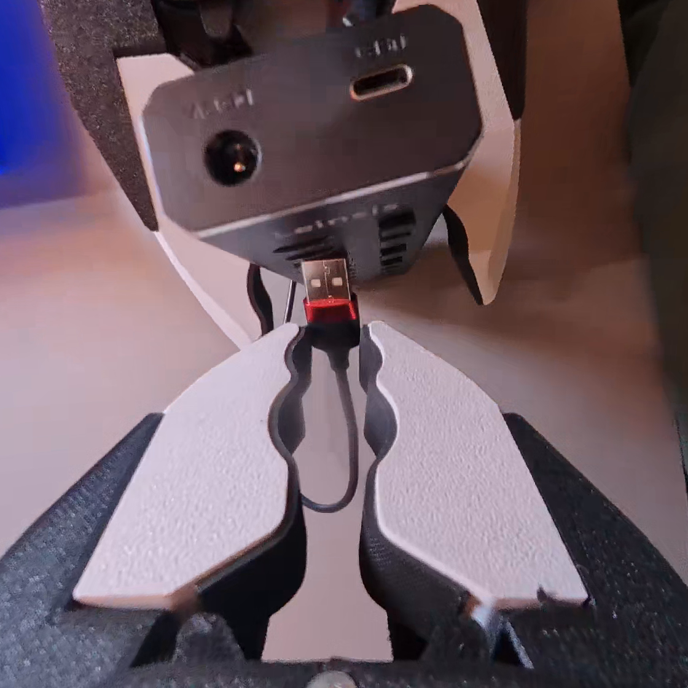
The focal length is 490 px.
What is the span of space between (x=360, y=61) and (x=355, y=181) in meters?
0.018

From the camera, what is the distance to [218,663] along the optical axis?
2.12 inches

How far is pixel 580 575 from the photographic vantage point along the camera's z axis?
0.066m

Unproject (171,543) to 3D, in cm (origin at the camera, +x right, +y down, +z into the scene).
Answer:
(-2.4, 2.8, 6.8)

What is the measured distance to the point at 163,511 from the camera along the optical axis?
0.240ft

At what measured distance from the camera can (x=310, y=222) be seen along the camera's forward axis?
88 millimetres

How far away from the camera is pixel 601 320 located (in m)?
0.248

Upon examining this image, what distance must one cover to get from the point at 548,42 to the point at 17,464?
13.96 inches

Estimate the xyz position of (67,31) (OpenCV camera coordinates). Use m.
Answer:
(-0.062, -0.069, 0.112)

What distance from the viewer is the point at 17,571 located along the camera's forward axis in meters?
0.064

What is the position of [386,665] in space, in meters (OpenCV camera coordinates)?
(0.004, 0.034, 0.051)

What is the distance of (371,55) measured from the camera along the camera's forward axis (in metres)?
0.076

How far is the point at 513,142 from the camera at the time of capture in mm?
133

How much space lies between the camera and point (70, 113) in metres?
0.259
